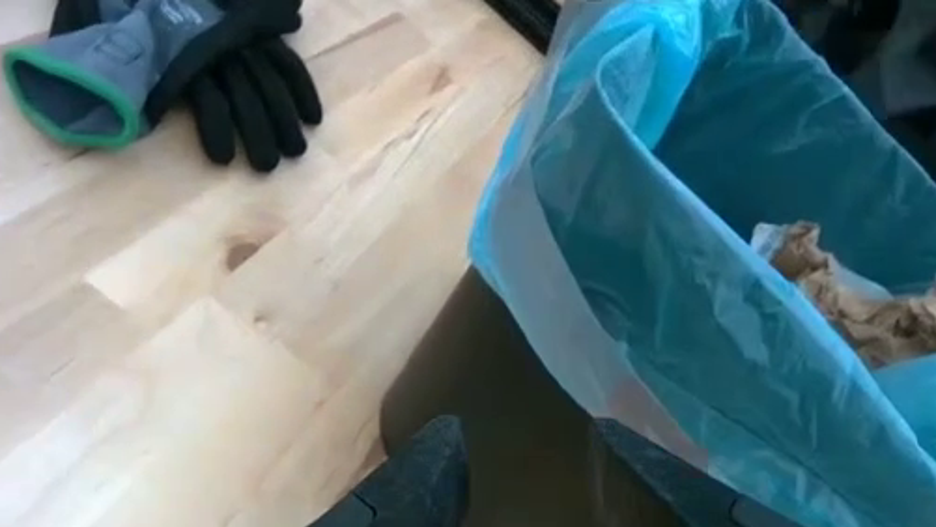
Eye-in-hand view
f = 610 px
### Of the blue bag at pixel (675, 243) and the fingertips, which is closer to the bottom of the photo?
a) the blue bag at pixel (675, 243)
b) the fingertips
b

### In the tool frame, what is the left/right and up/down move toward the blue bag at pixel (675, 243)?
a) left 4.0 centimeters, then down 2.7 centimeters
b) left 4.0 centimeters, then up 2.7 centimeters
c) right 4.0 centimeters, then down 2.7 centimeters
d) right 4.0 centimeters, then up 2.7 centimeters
d

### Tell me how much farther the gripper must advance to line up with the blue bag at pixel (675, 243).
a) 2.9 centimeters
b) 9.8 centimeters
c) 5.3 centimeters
c

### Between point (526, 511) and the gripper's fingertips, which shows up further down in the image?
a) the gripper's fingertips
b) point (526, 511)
b

